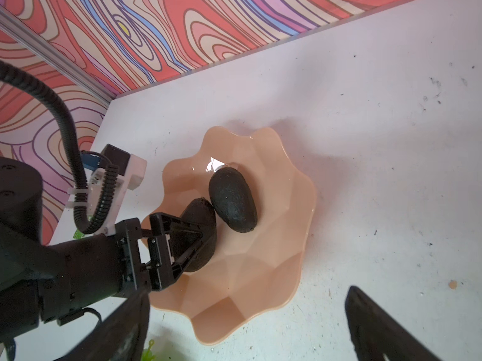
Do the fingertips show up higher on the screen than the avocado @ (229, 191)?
No.
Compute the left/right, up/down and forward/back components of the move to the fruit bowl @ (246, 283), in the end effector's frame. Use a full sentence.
The TCP reaches the fruit bowl @ (246, 283) after a tool-frame translation of 0.4cm right, 14.3cm down and 12.0cm forward.
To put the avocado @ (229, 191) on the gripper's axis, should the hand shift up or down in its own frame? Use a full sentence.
In the tool frame, the vertical direction toward the avocado @ (229, 191) is down.
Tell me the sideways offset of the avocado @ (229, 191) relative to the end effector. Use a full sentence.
The lateral shift required before the jaws line up with the avocado @ (229, 191) is 1.9cm left.
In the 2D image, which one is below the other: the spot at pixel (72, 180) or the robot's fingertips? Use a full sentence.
The robot's fingertips appear below the spot at pixel (72, 180) in the 2D image.
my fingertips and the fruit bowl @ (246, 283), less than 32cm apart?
yes
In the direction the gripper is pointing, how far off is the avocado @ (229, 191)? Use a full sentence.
The axial distance from the jaws to the avocado @ (229, 191) is 18.9cm.
